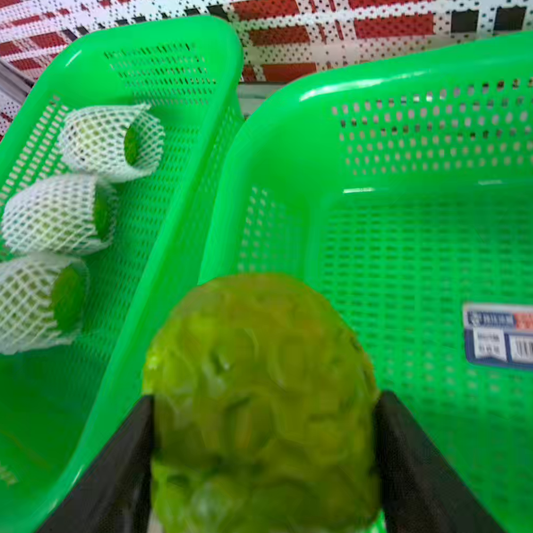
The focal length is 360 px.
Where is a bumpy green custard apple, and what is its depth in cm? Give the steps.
Pixel: (257, 378)
Edge pixels: (155, 411), (375, 402)
Apparent span = √((375 - 155)² + (411 - 402)²) = 220 px
True span ≈ 5.3 cm
Depth = focal length × true span / apparent span = 360 × 5.3 / 220 = 8.7 cm
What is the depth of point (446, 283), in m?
0.242
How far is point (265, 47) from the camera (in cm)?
38.9
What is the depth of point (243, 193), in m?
0.233
